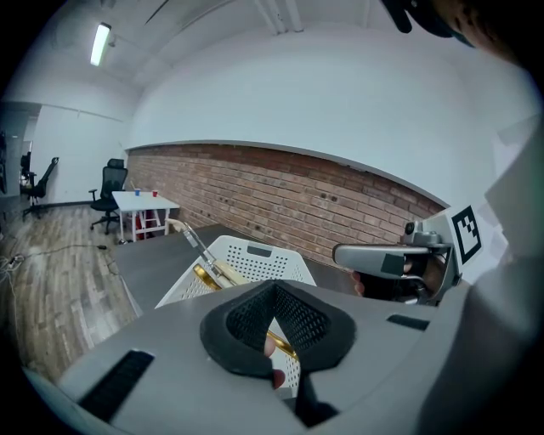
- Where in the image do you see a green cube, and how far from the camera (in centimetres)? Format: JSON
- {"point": null, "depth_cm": null}
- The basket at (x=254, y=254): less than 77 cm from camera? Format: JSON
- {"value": true}
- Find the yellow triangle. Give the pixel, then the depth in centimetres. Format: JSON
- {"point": null, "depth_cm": null}
